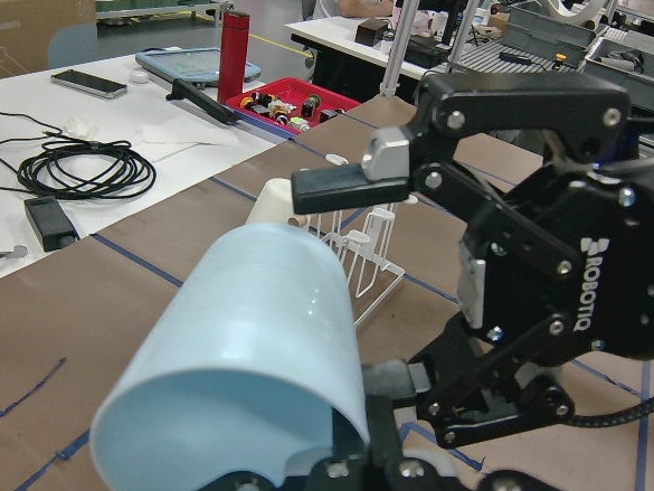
Input: Which one is closer to the lens, the point at (x=36, y=222) or the point at (x=274, y=480), in this image?
Output: The point at (x=274, y=480)
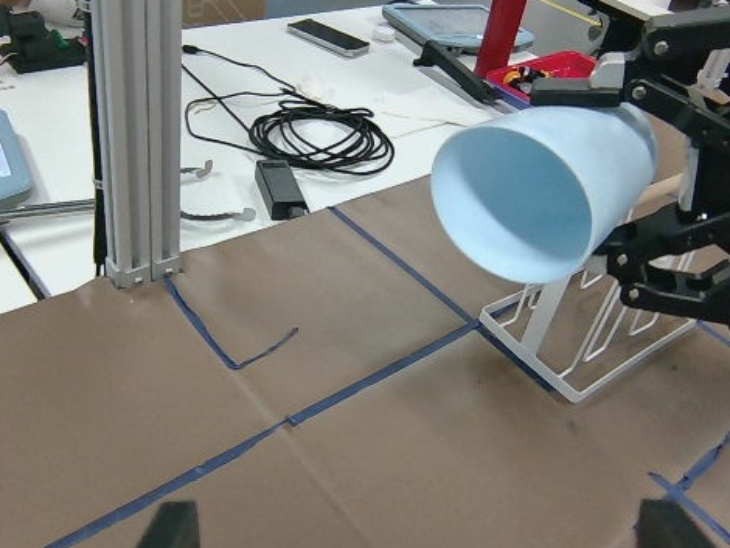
Input: Which one is closer to the lens, the point at (x=521, y=52) or the point at (x=283, y=384), in this image?
Output: The point at (x=283, y=384)
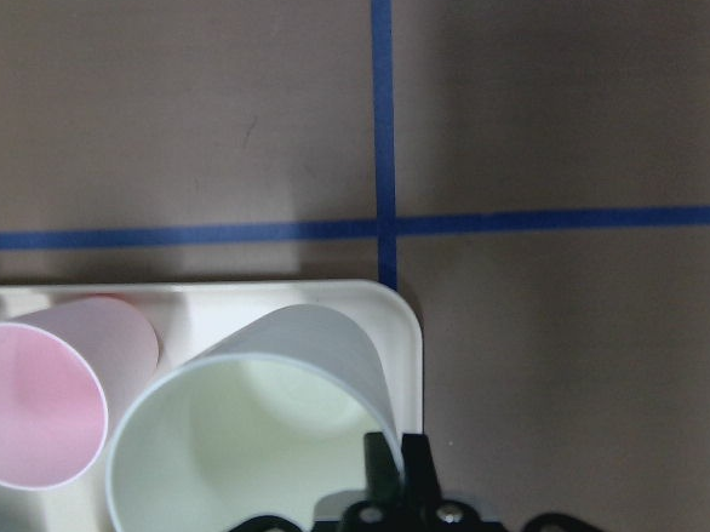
Input: Which one is closer to the lens, the point at (x=350, y=412) or the point at (x=4, y=234), in this image?
Output: The point at (x=350, y=412)
